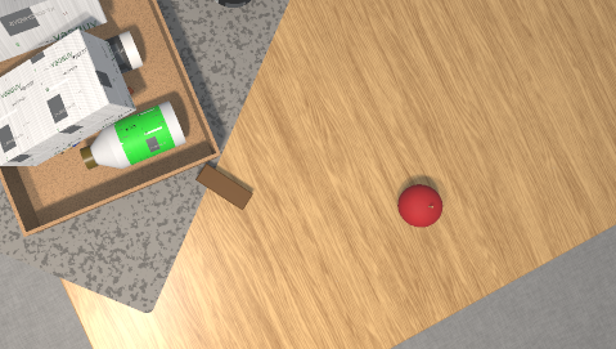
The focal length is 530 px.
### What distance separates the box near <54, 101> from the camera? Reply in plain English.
I'd estimate 58.7cm.

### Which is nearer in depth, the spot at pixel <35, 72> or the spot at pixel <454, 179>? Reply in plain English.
It's the spot at pixel <35, 72>.

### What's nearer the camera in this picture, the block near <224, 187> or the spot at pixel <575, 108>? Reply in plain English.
Pretty sure it's the block near <224, 187>.

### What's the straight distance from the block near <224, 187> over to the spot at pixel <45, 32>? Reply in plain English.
30.7cm

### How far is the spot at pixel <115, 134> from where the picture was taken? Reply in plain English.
I'd estimate 65.3cm.

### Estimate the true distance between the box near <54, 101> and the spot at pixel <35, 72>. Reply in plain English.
The distance is about 4.5cm.

